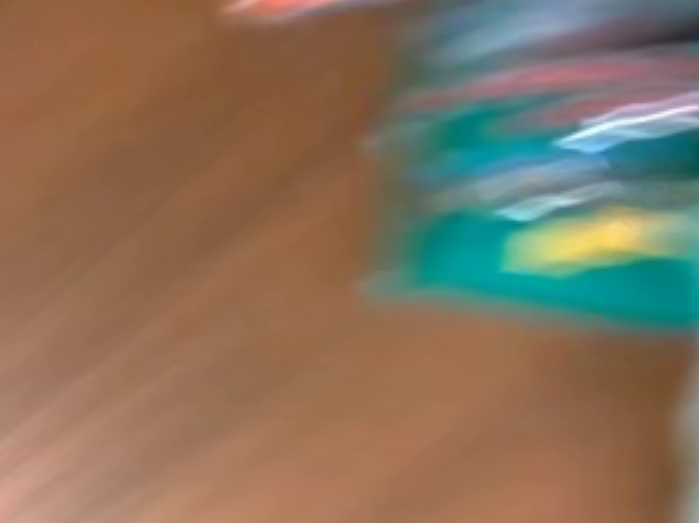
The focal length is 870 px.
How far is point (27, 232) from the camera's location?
0.924ft

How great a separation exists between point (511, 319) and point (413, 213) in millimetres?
43

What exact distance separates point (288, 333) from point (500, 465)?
0.076m

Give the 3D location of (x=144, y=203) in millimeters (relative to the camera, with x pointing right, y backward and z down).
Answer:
(-68, -281, -20)

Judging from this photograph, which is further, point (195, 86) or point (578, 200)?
point (195, 86)

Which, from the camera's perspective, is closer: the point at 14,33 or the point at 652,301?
the point at 652,301

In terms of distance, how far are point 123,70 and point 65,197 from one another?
47 mm

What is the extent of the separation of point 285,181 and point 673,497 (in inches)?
5.84

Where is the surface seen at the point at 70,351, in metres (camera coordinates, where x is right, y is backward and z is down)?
(-0.094, -0.279, 0.030)

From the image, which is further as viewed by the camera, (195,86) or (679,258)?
(195,86)

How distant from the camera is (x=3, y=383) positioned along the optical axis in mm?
279

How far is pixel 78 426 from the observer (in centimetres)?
27.7

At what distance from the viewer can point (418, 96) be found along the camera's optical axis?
278 mm

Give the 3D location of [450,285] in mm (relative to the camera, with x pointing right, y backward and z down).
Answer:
(29, -271, 8)

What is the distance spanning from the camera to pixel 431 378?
274mm

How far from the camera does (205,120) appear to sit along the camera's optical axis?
0.282m

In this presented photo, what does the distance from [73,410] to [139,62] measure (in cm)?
11.9

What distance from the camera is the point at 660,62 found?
0.264 metres

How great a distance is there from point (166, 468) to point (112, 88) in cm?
12.8

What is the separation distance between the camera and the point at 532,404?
27.3 cm

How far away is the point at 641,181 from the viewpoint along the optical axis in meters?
0.260
